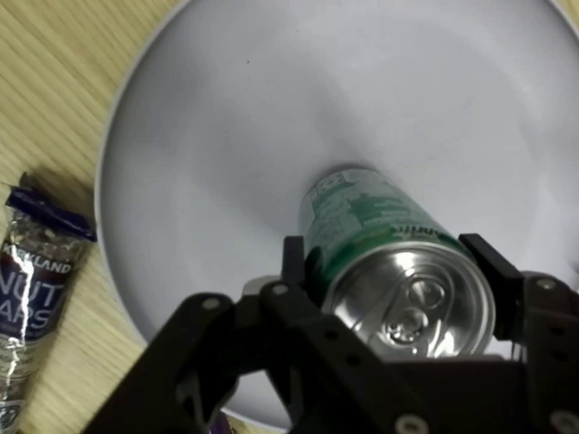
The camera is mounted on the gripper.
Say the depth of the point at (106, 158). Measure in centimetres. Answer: 20.7 centimetres.
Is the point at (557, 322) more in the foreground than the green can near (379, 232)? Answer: Yes.
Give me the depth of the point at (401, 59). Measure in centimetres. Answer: 21.3 centimetres.
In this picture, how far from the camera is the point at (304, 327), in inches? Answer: 3.8 inches.
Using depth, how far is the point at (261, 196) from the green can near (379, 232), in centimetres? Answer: 9.9 centimetres.
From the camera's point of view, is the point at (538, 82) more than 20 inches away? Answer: No.
